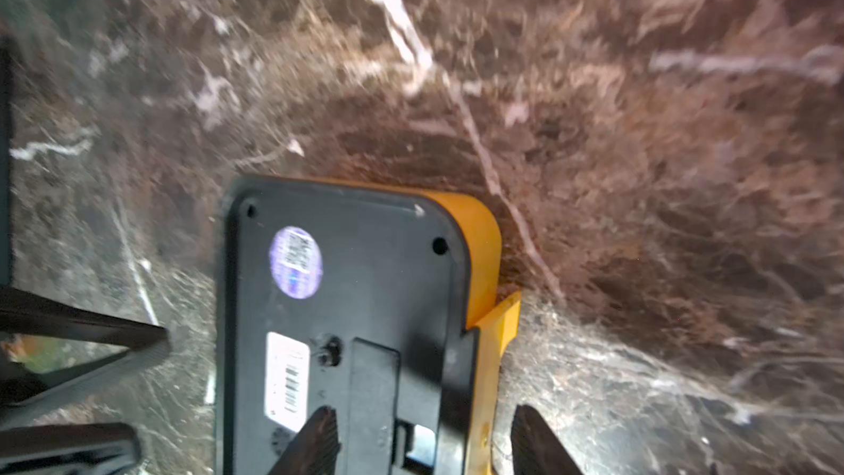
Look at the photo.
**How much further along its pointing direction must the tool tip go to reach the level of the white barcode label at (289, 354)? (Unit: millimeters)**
Looks like 31 mm.

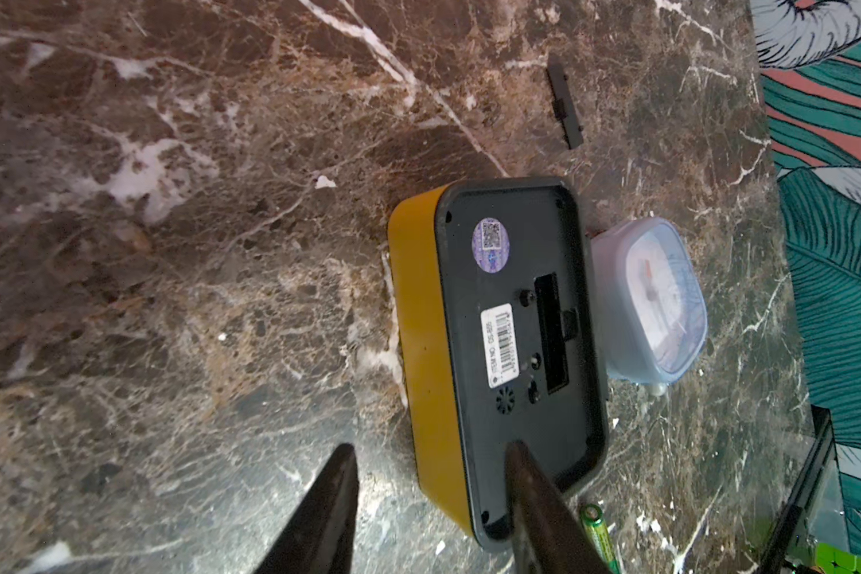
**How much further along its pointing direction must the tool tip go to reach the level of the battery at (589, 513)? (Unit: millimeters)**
Looks like 88 mm.

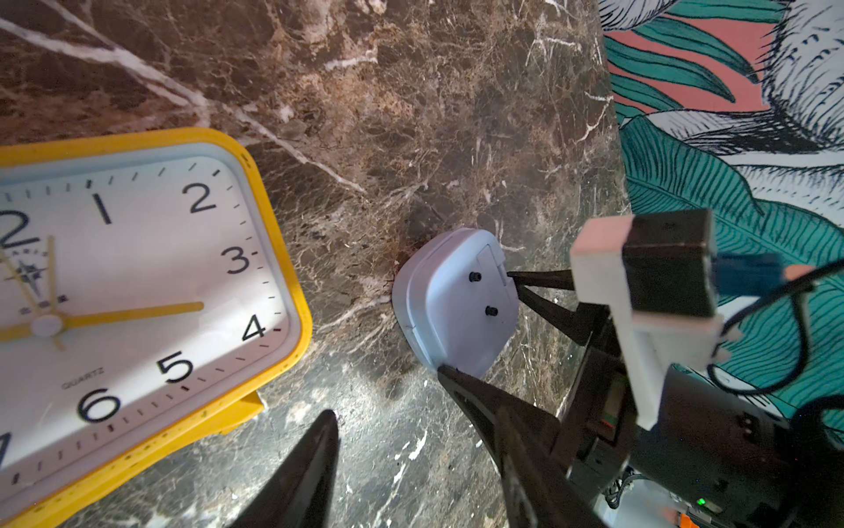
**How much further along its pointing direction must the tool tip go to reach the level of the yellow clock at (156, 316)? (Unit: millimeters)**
Looks like 27 mm.

